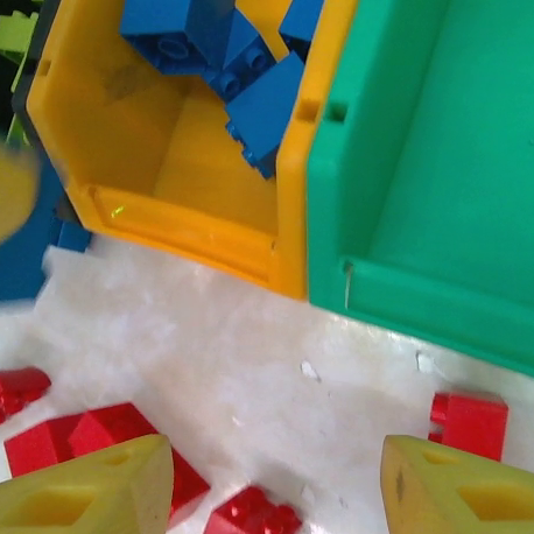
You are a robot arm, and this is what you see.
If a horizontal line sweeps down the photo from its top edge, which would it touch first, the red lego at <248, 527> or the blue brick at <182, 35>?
the blue brick
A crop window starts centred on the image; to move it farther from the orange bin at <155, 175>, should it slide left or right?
right
